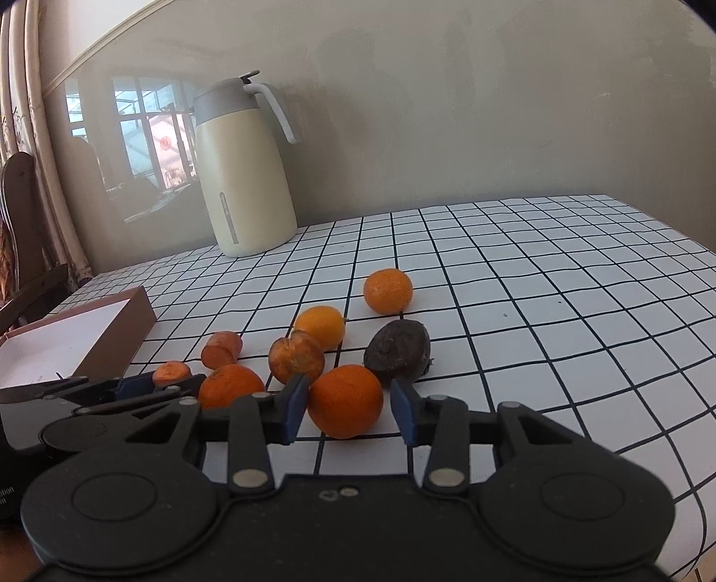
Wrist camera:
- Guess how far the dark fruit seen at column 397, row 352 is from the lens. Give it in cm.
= 18.7
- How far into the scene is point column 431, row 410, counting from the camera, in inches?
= 3.8
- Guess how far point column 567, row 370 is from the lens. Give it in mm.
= 172
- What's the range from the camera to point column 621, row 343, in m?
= 0.174
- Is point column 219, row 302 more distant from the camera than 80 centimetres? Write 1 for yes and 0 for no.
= 0
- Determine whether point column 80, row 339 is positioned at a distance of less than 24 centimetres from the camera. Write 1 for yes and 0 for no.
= 0
